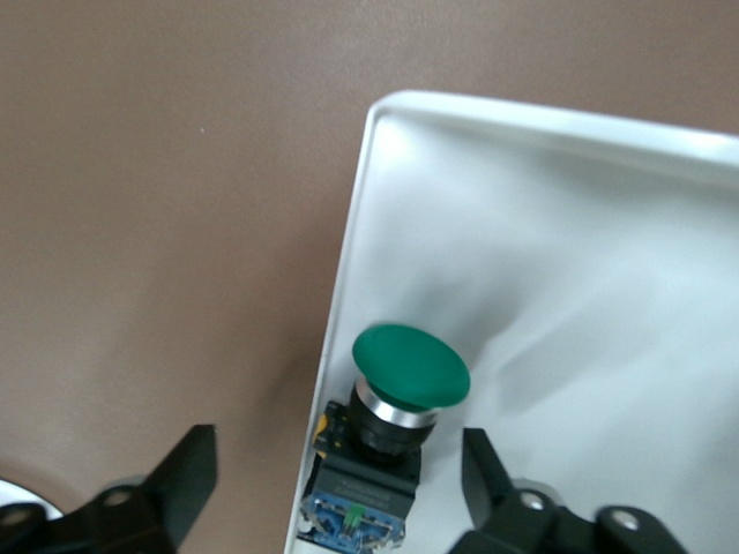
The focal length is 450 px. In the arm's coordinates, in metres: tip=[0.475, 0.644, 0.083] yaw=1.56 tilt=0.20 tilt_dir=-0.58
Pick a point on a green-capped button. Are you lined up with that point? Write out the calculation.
Green-capped button: at (410, 367)
Going straight down, the gripper lands at: (355, 393)
Error right in the image: about 0.024 m
Error up in the image: about 0.009 m
Image right, in the arm's axes = (cos(yaw), sin(yaw)) = (cos(1.56), sin(1.56)) = (0.011, 1.000)
Image up, in the arm's axes = (-sin(yaw), cos(yaw)) = (-1.000, 0.011)
Move = error right * image right + error up * image up = 0.024 * (0.011, 1.000) + 0.009 * (-1.000, 0.011) = (-0.009, 0.024) m
Goal = tip + move = (0.475, 0.644) + (-0.009, 0.024) = (0.466, 0.668) m
Distance to move = sqrt((-0.009)^2 + 0.024^2) = 0.026 m
Lined up (within 0.02 m)? 0.026 >= 0.02, so no
